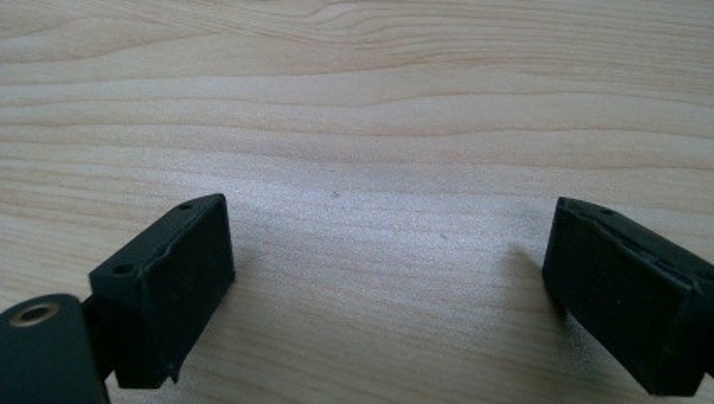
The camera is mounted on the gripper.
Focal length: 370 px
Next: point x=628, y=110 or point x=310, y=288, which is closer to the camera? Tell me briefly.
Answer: It's point x=310, y=288.
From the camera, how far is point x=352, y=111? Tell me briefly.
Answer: 12.3 cm from the camera.
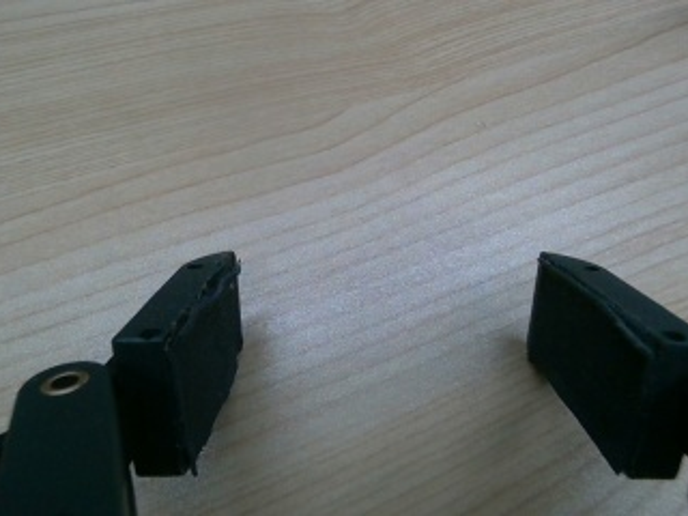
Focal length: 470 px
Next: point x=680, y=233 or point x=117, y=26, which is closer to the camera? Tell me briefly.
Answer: It's point x=680, y=233.
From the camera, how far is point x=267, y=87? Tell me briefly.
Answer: 14.8 cm from the camera.
